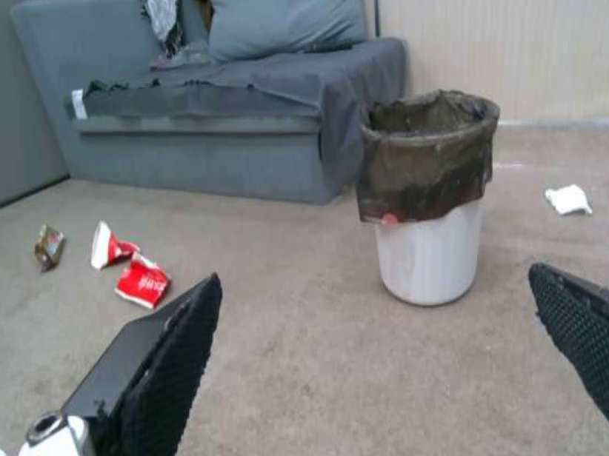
Operator: the bin, width
Use centimetres.
Robot: 22.1 cm
Operator: Depth-wise, the tissue or the bin: which comes first?
Robot: The bin
Operator: Distance of the red-and-white packets from the lens (centimetres)?
Robot: 83.8 cm
